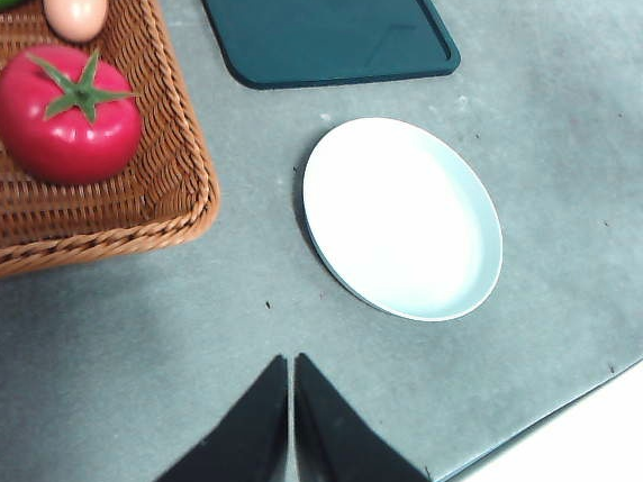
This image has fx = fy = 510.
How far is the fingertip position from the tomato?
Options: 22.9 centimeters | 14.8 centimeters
22.9 centimeters
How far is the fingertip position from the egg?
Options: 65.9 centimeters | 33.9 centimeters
33.9 centimeters
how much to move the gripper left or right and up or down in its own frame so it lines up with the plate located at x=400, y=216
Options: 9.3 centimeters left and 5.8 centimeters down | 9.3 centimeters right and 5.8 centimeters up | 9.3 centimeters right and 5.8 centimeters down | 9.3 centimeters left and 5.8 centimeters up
9.3 centimeters right and 5.8 centimeters down
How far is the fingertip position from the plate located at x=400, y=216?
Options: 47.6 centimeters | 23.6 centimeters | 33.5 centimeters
33.5 centimeters
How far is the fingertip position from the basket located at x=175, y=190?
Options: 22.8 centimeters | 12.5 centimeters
22.8 centimeters
